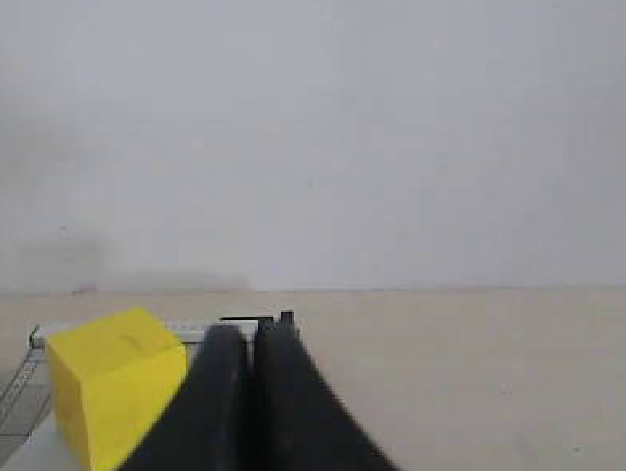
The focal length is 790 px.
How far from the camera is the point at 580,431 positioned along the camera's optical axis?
21.06 inches

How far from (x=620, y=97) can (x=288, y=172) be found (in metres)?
0.279

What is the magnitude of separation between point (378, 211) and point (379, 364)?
149mm

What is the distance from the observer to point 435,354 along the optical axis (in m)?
0.626

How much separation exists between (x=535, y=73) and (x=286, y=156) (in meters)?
0.216

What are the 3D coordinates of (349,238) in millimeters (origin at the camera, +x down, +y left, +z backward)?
(3, -32, -718)

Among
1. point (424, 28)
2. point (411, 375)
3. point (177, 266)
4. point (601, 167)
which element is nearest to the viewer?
point (411, 375)

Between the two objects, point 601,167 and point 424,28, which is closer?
point 424,28

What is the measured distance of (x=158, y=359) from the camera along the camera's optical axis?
0.437m

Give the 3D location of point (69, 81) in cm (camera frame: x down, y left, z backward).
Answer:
(-13.3, 21.0, -66.4)

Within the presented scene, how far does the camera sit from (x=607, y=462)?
1.660 ft

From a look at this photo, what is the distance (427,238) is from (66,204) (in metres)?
0.328

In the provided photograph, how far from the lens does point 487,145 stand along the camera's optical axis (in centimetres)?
68.0

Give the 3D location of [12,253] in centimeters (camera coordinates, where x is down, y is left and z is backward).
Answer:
(1.7, 28.3, -73.1)

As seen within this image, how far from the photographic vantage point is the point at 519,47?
2.122 feet

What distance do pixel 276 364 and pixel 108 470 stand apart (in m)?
0.370

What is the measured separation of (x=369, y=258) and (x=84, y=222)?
26.4cm

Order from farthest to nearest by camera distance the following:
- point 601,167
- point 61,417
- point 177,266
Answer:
point 177,266
point 601,167
point 61,417

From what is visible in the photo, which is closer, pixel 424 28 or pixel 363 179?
pixel 424 28

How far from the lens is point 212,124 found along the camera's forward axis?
0.677m

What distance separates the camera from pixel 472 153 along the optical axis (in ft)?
2.243

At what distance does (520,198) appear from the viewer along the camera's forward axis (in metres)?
0.699

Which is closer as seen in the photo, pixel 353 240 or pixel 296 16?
pixel 296 16
